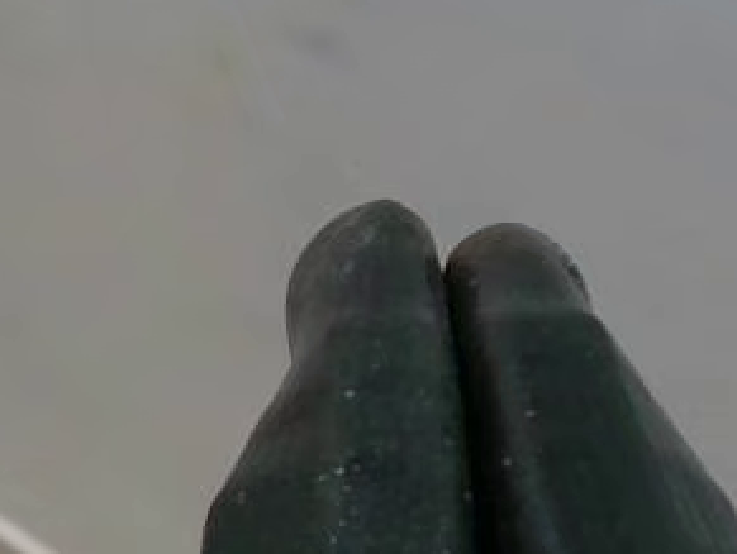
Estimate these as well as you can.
- checking depth order, pixel (530, 416) or pixel (64, 509) nearer the camera?
= pixel (530, 416)
- Distance between pixel (500, 446) and pixel (586, 423) please
I need it in mm. Roughly is fine.
= 6
- Pixel (586, 423): less than 100 millimetres from camera? True or false?
= true
- Pixel (69, 550) — depth in mm? Roughly is fine.
= 924
